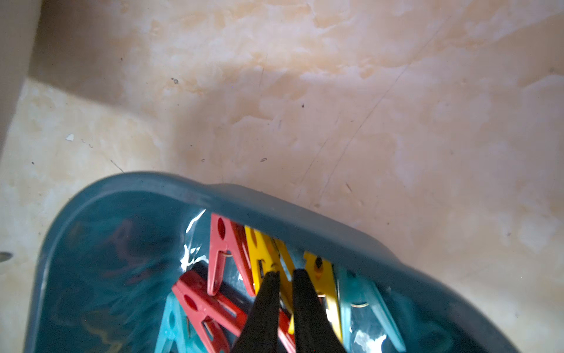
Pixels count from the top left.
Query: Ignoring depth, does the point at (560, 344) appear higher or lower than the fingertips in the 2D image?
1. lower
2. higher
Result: 1.
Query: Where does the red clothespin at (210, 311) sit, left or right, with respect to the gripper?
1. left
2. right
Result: 1.
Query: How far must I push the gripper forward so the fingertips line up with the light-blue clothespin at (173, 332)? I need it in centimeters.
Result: 0.9 centimeters
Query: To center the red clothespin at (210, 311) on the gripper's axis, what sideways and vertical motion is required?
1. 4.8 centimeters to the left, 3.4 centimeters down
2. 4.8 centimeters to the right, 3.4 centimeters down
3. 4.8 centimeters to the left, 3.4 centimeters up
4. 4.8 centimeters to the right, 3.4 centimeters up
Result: 1.
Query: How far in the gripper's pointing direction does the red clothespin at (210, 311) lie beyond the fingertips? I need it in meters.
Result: 0.010 meters
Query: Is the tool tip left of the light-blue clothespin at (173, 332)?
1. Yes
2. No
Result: 2.
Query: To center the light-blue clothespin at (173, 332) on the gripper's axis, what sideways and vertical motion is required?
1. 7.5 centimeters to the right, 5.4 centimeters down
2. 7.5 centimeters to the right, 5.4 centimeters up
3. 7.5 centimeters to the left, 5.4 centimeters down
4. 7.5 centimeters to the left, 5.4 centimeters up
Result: 3.
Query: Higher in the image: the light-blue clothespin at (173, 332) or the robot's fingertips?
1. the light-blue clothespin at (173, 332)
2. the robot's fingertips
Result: 2.
